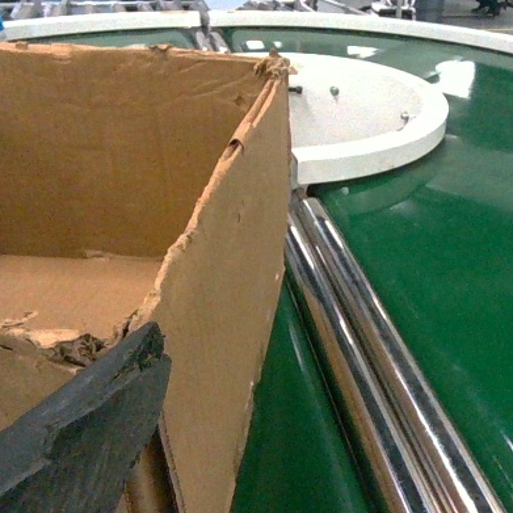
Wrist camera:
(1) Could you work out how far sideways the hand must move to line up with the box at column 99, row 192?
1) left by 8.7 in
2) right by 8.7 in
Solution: 1
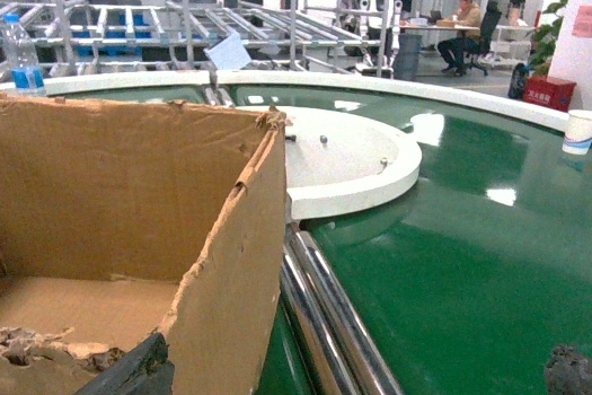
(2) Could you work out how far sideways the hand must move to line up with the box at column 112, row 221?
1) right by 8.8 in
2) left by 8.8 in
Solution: 2
